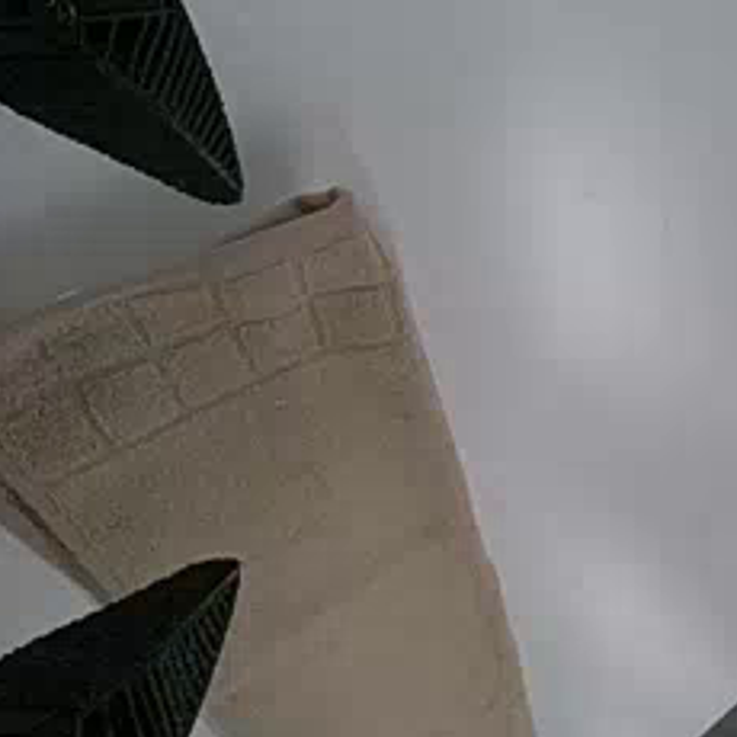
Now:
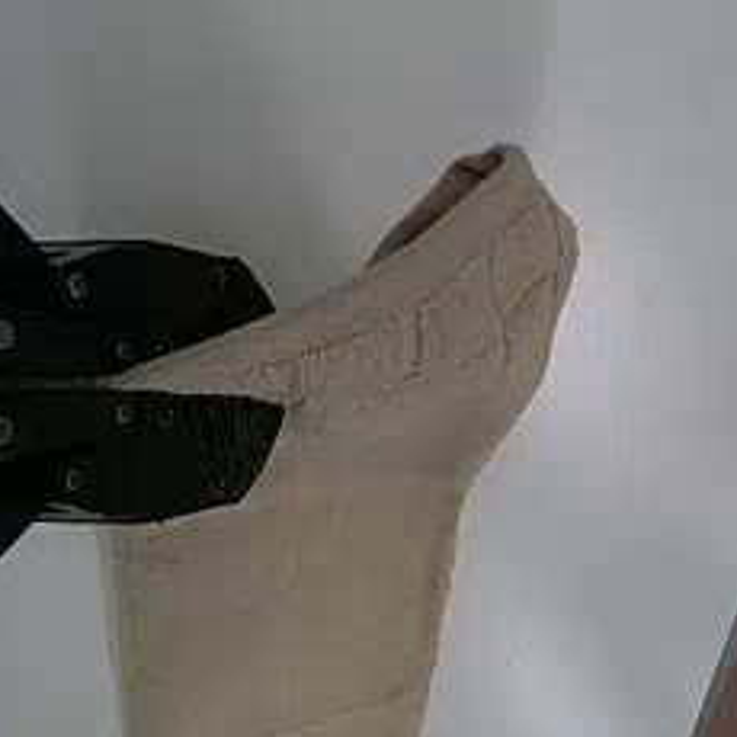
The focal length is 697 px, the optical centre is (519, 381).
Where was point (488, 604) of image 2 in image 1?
[566, 547]
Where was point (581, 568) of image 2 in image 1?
[647, 496]
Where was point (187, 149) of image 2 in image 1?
hidden
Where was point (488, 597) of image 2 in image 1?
[565, 541]
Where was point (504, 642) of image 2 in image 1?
[588, 578]
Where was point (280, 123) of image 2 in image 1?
[284, 139]
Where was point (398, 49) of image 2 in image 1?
[382, 37]
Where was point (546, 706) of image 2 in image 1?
[636, 628]
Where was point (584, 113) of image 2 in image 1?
[574, 56]
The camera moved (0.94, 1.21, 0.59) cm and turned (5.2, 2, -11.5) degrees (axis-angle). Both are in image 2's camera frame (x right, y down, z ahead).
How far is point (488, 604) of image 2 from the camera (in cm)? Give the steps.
Same point in image 1: (566, 547)
Lens distortion: small
With the camera's turn undone = (566, 547) rotated by (-5.2, -2, 11.5) degrees = (501, 619)
Disparity in y = 619 − 604 = 15 px
Pixels from centre = 619 − 381 = 238 px
Depth = (focal length × move down − pixels from centre × move ahead) / disparity = (697 × 1.21 − 238 × 0.59) / 15 = (843.37 − 140.42) / 15 = 702.95 / 15 = 46.9 cm
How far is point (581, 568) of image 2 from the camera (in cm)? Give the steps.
Same point in image 1: (647, 496)
Lens distortion: small
With the camera's turn undone = (647, 496) rotated by (-5.2, -2, 11.5) degrees = (592, 582)
Disparity in y = 582 − 568 = 14 px
Pixels from centre = 582 − 381 = 201 px
Depth = (focal length × move down − pixels from centre × move ahead) / disparity = (697 × 1.21 − 201 × 0.59) / 14 = (843.37 − 118.59) / 14 = 724.78 / 14 = 51.8 cm
